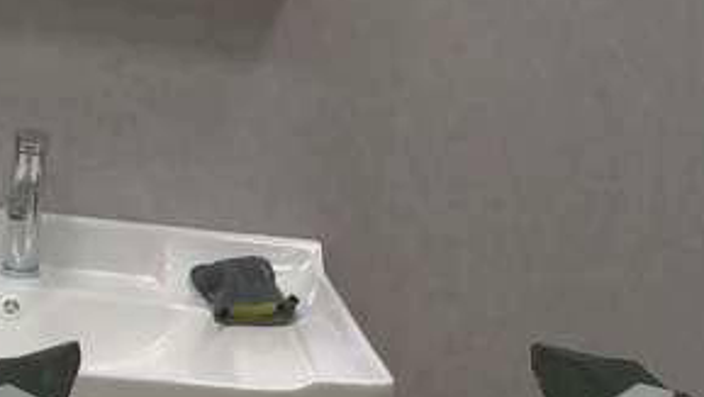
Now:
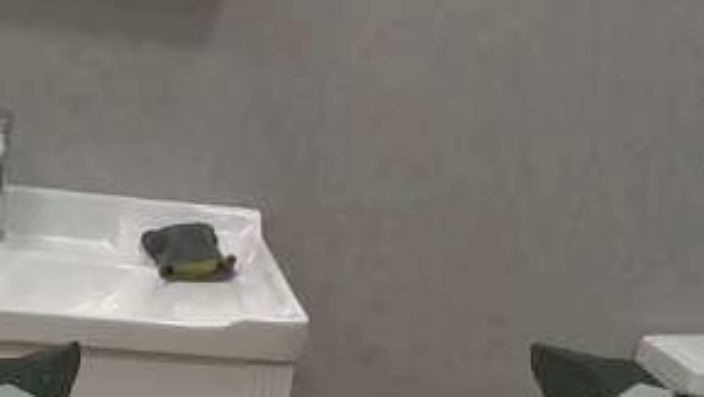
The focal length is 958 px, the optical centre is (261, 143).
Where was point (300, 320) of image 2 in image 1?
[383, 381]
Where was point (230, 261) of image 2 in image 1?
[291, 303]
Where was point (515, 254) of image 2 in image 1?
[602, 290]
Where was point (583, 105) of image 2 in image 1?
[680, 125]
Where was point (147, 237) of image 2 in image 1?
[197, 273]
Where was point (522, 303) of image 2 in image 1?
[610, 344]
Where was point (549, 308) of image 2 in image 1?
[639, 349]
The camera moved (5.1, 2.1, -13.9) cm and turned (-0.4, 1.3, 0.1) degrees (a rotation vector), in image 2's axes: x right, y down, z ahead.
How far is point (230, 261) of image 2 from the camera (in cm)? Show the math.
Same point in image 1: (291, 303)
Lens distortion: small
Without the rotation = (291, 303) rotated by (0.4, -1.3, -0.1) degrees = (270, 296)
Shift in x = 270 − 230 = 40 px
Pixels from centre = 270 − 261 = 9 px
Depth = (focal length × move right − pixels from centre × move ahead) / shift = (958 × 5.1 − 9 × (-13.9)) / 40 = (4885.8 − (-125.1)) / 40 = 5010.9 / 40 = 125.3 cm
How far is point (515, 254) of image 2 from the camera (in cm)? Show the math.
Same point in image 1: (602, 290)
Lens distortion: small
Without the rotation = (602, 290) rotated by (0.4, -1.3, -0.1) degrees = (578, 281)
Shift in x = 578 − 515 = 63 px
Pixels from centre = 578 − 261 = 317 px
Depth = (focal length × move right − pixels from centre × move ahead) / shift = (958 × 5.1 − 317 × (-13.9)) / 63 = (4885.8 − (-4406.3)) / 63 = 9292.1 / 63 = 147.5 cm
